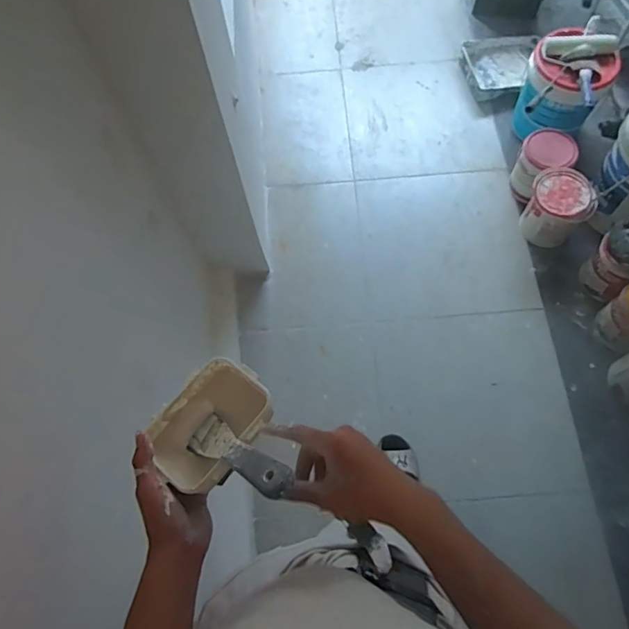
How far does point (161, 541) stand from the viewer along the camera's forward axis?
495mm

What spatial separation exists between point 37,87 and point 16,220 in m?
0.19

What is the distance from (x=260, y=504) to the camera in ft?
4.78

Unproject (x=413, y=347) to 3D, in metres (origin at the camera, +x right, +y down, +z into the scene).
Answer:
(0.330, 0.112, 1.644)

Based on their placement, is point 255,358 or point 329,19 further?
point 329,19

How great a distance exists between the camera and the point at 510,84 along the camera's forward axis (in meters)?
2.04

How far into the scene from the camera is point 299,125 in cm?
205.3

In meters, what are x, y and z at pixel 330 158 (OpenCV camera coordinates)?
(0.063, -0.609, 1.963)

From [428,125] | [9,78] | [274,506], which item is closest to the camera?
[9,78]

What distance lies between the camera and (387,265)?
180.0 cm

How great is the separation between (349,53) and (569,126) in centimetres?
97.3

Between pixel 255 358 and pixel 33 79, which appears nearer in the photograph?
pixel 33 79

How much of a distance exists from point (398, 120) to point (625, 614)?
6.060 ft

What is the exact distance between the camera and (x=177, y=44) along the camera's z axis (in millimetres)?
927

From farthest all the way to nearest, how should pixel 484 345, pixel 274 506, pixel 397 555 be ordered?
pixel 484 345 > pixel 274 506 > pixel 397 555

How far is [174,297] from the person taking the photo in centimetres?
105.4

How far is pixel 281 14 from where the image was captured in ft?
7.52

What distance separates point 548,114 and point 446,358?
104.8 centimetres

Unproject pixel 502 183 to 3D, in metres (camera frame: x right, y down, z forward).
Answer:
(0.715, -0.497, 1.888)

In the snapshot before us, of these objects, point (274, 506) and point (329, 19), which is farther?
point (329, 19)

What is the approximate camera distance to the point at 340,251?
1.83 metres

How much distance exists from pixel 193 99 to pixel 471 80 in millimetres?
1472

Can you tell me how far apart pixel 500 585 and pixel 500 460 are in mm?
1129
